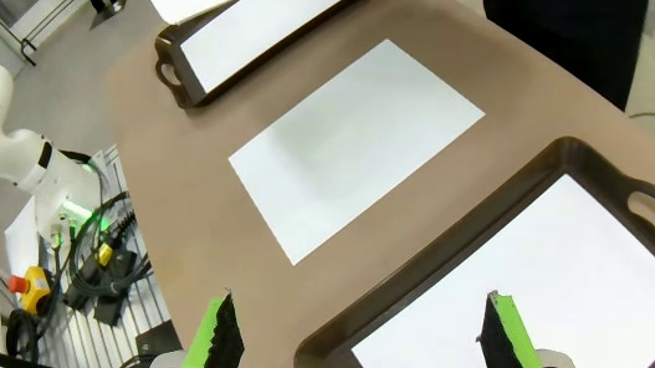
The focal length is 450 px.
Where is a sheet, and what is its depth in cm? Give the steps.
Pixel: (358, 137)
Edge pixels: (260, 212), (436, 75)
Size in pixels = sqrt((436 - 260)**2 + (212 - 75)**2) = 223 px
Physical size ~ 29.6 cm
Depth = focal length * physical size / size in pixels = 450 * 29.6 / 223 = 59.7 cm
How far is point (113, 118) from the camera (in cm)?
79.6
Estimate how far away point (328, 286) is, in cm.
48.8
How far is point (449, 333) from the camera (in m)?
0.417
